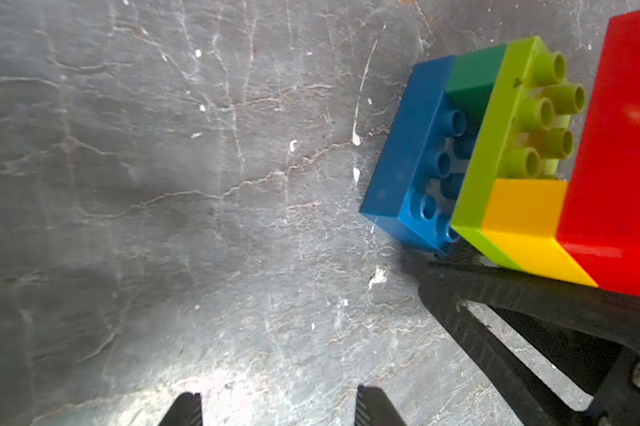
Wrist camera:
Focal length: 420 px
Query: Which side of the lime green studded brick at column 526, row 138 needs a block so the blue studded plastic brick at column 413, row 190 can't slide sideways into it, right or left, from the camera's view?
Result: left
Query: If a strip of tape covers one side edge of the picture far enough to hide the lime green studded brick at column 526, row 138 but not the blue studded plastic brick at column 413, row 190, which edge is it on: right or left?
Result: right
